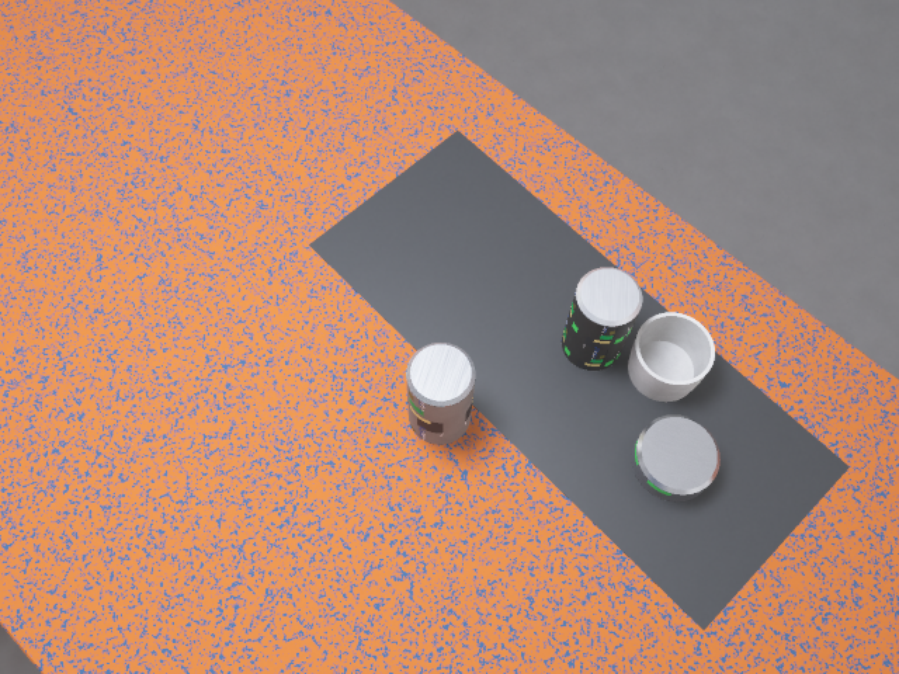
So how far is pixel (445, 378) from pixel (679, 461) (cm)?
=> about 25.8 cm
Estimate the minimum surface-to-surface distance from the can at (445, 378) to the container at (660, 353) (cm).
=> about 17.6 cm
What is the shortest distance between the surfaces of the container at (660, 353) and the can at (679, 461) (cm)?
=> about 2.3 cm
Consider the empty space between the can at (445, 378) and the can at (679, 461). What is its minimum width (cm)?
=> about 17.2 cm
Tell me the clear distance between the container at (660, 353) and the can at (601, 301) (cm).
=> about 0.8 cm
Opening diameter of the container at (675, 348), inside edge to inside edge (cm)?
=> about 7.4 cm
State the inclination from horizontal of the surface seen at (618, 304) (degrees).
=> about 0 degrees
